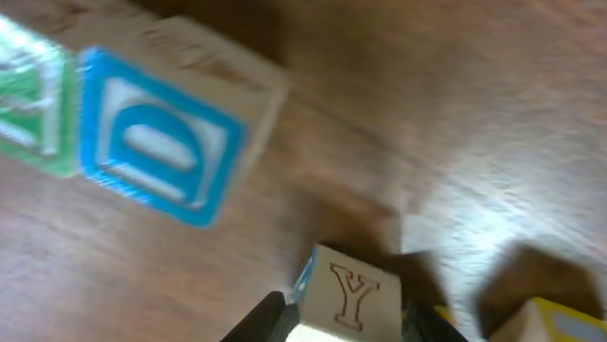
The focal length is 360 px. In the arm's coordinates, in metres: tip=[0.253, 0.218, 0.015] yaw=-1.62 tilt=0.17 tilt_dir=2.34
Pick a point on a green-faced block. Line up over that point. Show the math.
Green-faced block: at (33, 63)
Going straight down, the gripper lands at: (344, 304)
Error right in the picture ≈ -0.054 m
Error up in the picture ≈ 0.063 m
Picture right, in the arm's axes = (cos(yaw), sin(yaw)) = (cos(-1.62), sin(-1.62)) = (-0.049, -0.999)
Picture up, in the arm's axes = (-sin(yaw), cos(yaw)) = (0.999, -0.049)
Move = error right × picture right + error up × picture up = -0.054 × (-0.049, -0.999) + 0.063 × (0.999, -0.049) = (0.066, 0.051) m
New position = tip + move = (0.253, 0.218) + (0.066, 0.051) = (0.319, 0.269) m
Length of the move = √(0.066² + 0.051²) = 0.083 m
Lined up before moving (within 0.02 m)? 0.083 ≥ 0.02, so no
